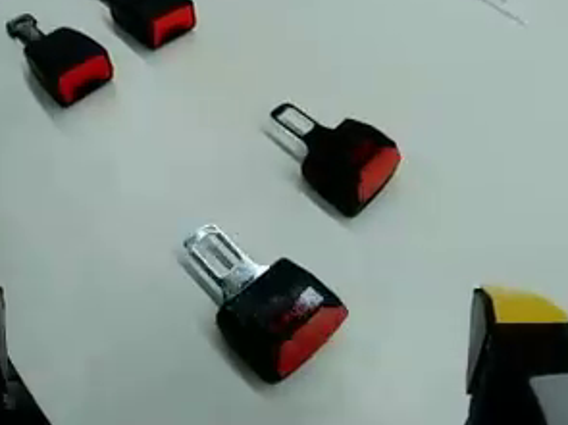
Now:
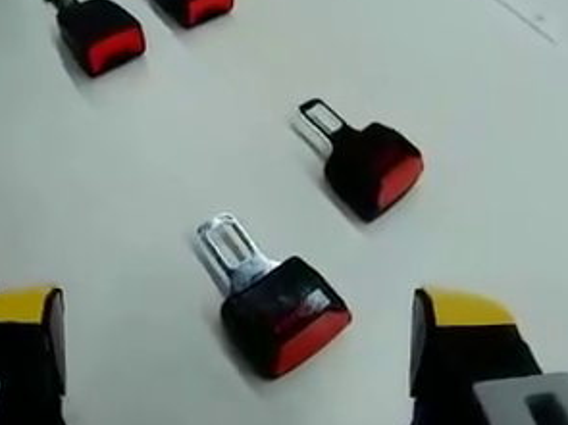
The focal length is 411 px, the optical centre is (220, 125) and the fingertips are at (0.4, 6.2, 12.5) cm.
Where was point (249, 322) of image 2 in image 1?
[245, 327]
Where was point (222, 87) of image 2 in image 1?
[192, 103]
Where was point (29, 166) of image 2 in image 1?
[12, 201]
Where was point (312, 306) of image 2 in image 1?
[306, 305]
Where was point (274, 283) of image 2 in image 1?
[265, 286]
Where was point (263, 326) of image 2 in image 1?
[260, 330]
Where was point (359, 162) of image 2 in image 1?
[335, 160]
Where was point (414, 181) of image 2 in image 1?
[393, 172]
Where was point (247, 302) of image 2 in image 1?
[241, 308]
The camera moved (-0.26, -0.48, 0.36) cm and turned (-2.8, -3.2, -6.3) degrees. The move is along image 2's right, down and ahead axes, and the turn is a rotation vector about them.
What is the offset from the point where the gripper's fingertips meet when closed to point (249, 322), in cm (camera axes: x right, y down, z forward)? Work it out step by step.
In image 1: (245, 327)
Lens distortion: significant, but it mostly cancels in the depth
Without the rotation = (245, 327) rotated by (2.8, 3.2, 6.3) degrees = (246, 306)
Parallax in y = 306 − 322 = -16 px
Pixels from centre = 306 − 125 = 181 px
Depth = (focal length × move down − pixels from centre × move ahead) ÷ parallax = (411 × (-0.48) − 181 × 0.36) ÷ (-16) = (-197.28 − 65.16) ÷ (-16) = -262.44 ÷ (-16) = 16.4 cm
Right of the camera ≈ 1.3 cm
Down from the camera ≈ 8.6 cm
Offset = (right, down, depth) − fingertips = (1.3, 8.6, 16.4) − (0.4, 6.2, 12.5) = (0.9, 2.4, 3.9) cm
Is that point where the fingertips would close? no
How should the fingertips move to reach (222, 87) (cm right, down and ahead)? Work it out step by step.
In image 1: (192, 103)
Lens distortion: small
Without the rotation = (192, 103) rotated by (2.8, 3.2, 6.3) degrees = (219, 81)
Parallax in y = 81 − 87 = -6 px, too small to triangulate
Depth ≈ 30.8 cm
Right of the camera = (x − centre x) × depth ÷ focal length = (222 − 220) × 30.8 ÷ 411 = 0.1 cm
Down from the camera = (y − centre y) × depth ÷ focal length = (87 − 125) × 30.8 ÷ 411 = -2.8 cm
Offset = (right, down, depth) − fingertips = (0.1, -2.8, 30.8) − (0.4, 6.2, 12.5) = (-0.3, -9.0, 18.3) cm
Is that point where the fingertips would close? no
